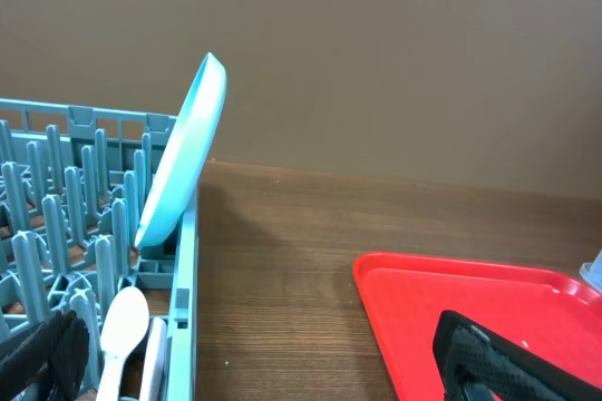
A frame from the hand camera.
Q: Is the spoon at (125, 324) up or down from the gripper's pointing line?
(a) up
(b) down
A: b
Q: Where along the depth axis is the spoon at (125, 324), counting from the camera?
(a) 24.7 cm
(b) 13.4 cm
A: a
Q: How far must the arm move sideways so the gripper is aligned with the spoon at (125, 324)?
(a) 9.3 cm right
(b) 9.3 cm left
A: b
